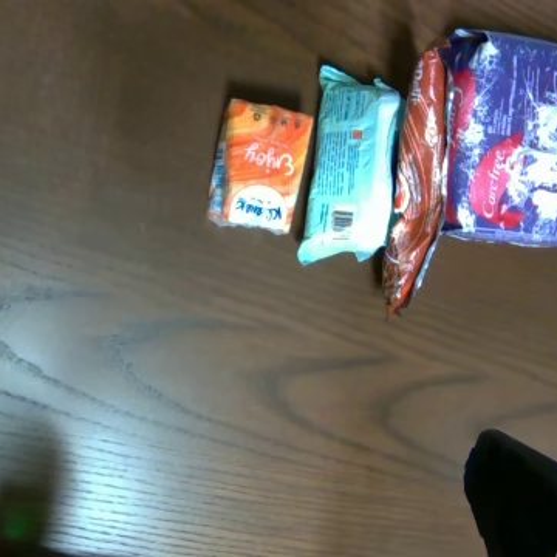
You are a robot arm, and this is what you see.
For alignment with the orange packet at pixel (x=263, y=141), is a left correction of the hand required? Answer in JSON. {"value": false}
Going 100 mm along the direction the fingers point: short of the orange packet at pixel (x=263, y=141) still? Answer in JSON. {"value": true}
